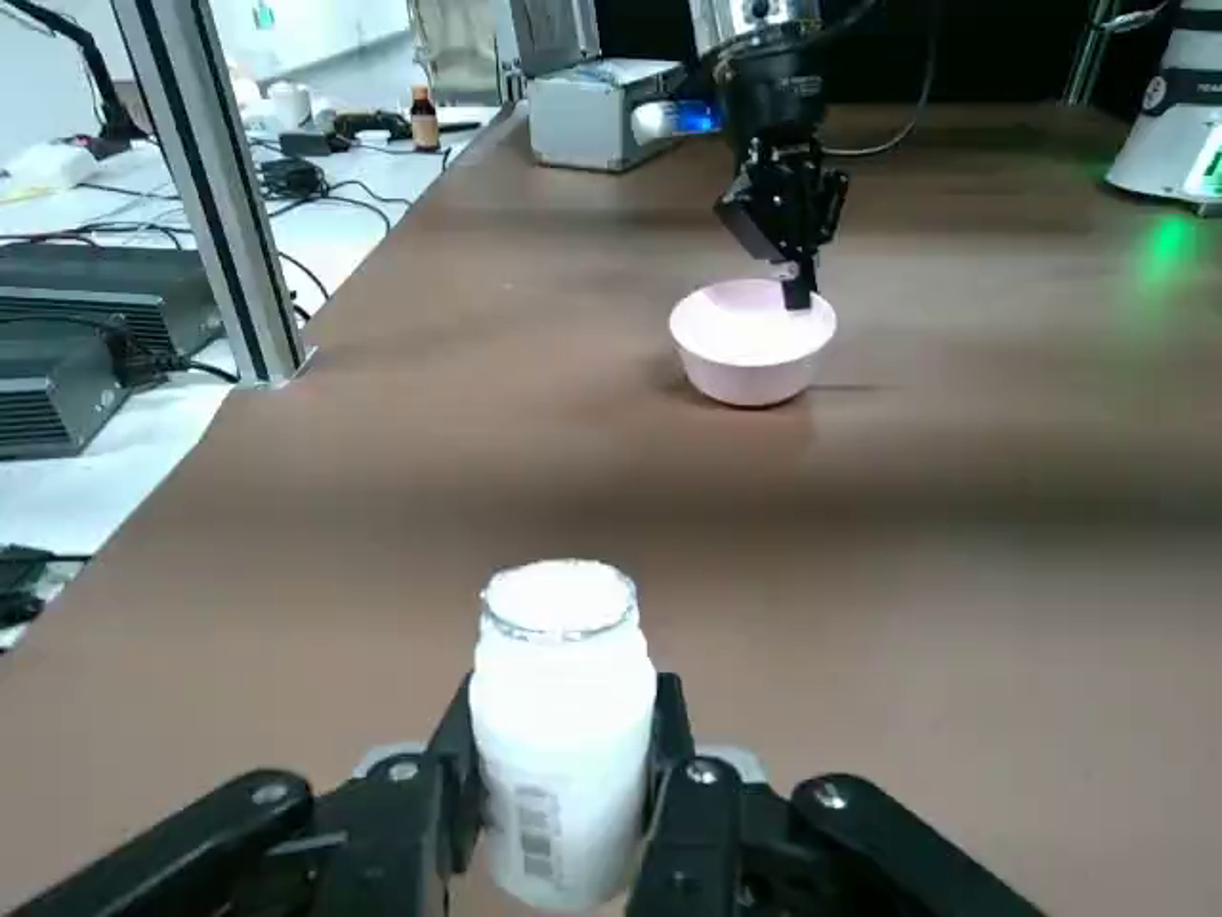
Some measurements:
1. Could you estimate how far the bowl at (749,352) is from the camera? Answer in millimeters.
approximately 532 mm
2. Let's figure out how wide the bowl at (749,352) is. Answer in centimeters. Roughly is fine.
approximately 11 cm
